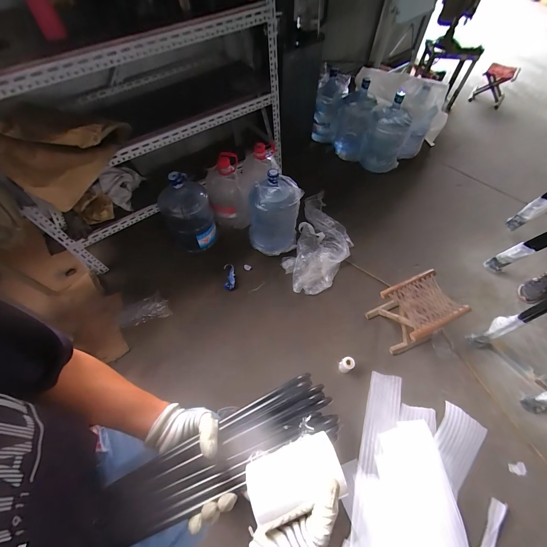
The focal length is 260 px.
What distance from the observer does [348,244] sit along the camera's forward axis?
1.584 meters

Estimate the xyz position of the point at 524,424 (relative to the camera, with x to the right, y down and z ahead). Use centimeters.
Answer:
(102.3, 61.6, 106.4)

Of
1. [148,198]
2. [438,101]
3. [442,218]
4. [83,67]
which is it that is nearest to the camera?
[83,67]

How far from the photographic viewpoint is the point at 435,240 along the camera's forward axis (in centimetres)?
165.4

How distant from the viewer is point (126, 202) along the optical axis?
132.1 cm

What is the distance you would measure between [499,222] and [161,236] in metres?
1.996

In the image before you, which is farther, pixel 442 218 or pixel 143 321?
pixel 442 218

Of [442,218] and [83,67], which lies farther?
[442,218]

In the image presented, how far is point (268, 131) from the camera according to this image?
1.668 metres

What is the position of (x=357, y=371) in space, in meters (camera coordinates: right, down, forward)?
(0.410, 0.477, 1.273)

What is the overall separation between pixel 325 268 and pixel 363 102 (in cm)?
111.2

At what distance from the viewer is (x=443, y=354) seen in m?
1.218

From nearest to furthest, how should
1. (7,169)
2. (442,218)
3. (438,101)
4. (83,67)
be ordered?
(83,67) → (7,169) → (438,101) → (442,218)

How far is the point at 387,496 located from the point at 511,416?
612 mm

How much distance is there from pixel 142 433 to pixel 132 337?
3.592 ft

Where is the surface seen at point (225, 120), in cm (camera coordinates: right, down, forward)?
(-24.4, -77.2, 131.9)

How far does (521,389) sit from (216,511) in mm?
1435

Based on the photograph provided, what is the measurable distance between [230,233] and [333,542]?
1.461 meters

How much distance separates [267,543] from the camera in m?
0.271

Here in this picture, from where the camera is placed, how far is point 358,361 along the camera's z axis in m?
1.287

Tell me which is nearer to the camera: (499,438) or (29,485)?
(29,485)

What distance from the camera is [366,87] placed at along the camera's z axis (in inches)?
63.09

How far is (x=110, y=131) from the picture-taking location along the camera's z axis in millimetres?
1096
